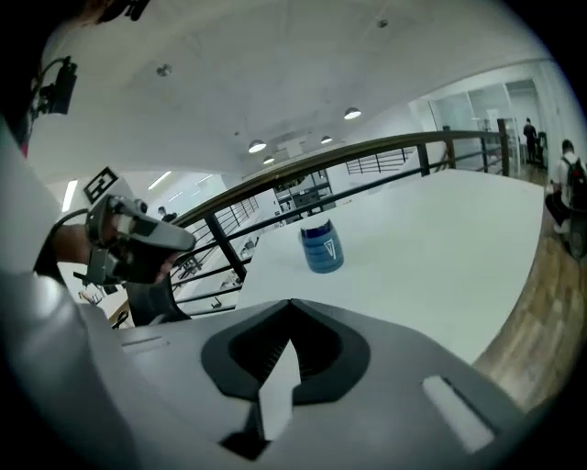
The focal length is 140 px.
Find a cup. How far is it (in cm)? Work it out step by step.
Pixel: (321, 247)
Edge pixels: (304, 249), (339, 239)
Apparent span = sqrt((339 - 304)^2 + (249 - 239)^2) = 36 px
Physical span: about 6.6 cm
Depth = focal length * physical span / apparent span = 140 * 6.6 / 36 = 25.7 cm
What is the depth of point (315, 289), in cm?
23.2
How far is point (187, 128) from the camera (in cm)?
220.8
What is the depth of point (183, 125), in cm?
204.9
